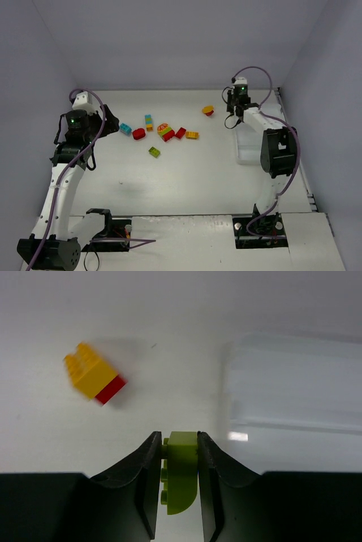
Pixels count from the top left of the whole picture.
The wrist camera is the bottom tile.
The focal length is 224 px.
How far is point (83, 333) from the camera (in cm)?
22.7
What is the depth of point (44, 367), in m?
0.223
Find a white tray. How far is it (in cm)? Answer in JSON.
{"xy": [283, 383], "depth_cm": 23.3}
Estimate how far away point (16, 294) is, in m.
0.224
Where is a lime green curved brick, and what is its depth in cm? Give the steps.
Position in the image: (182, 468)
Opposite edges: (179, 431), (179, 513)
Span in pixels = 513 - 431 = 82 px
True span ≈ 5.1 cm
Distance = focal length * true span / span in pixels = 224 * 5.1 / 82 = 13.9 cm
